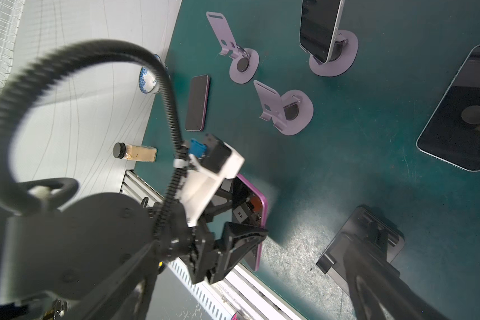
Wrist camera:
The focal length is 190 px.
[INFO] Image up/down needed from the gripper's centerline for the silver phone at (323,2): up
[INFO] planar TCP move to the lilac round-based phone stand at (328,69): right: 14.8 cm and up: 5.1 cm
[INFO] the silver phone at (323,2) left/right of gripper: right
[INFO] distance, fingertips to the lavender phone stand at (289,109): 31.9 cm
[INFO] the lilac round-based phone stand at (328,69) depth from viewpoint: 35.6 cm
[INFO] forward fingertip travel left to the silver phone at (323,2): 24.6 cm
